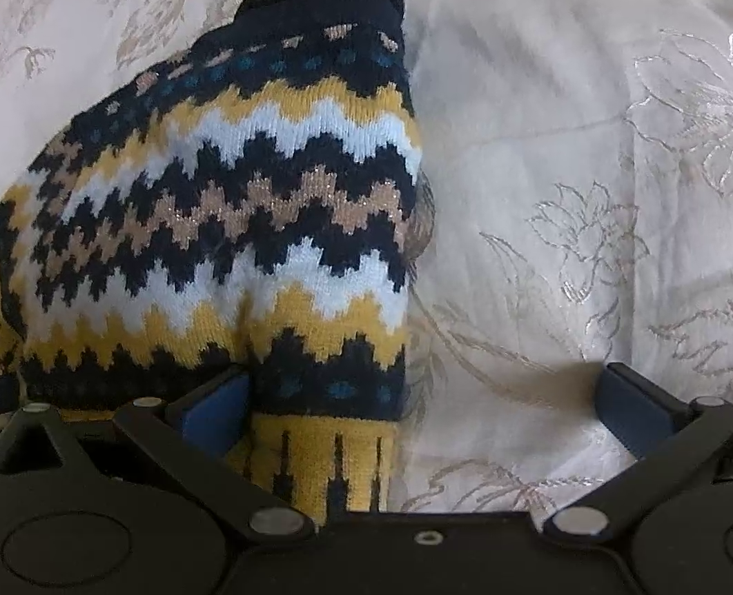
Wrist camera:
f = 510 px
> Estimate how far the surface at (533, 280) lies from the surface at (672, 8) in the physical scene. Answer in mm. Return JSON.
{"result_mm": 111}
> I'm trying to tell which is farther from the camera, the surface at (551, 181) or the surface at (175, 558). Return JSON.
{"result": "surface at (551, 181)"}
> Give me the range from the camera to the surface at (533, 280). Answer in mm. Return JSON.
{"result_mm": 133}
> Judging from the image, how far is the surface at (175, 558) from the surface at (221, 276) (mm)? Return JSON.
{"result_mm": 87}
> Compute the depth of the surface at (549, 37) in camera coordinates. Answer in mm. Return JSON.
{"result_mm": 145}
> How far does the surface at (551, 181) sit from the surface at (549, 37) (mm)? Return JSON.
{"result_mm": 53}
